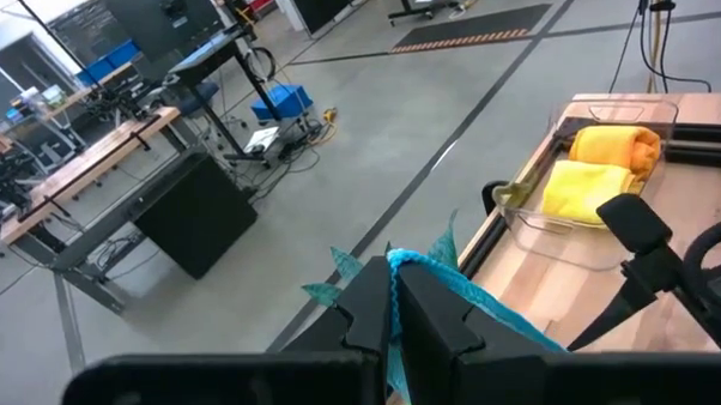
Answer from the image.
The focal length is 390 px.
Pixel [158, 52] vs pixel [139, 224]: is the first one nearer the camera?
no
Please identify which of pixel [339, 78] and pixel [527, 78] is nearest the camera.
pixel [527, 78]
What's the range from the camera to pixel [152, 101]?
2.82 meters
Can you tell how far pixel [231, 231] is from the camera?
2.65 meters
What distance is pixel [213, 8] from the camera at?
2.93 meters
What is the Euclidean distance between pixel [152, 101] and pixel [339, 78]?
1.95 meters
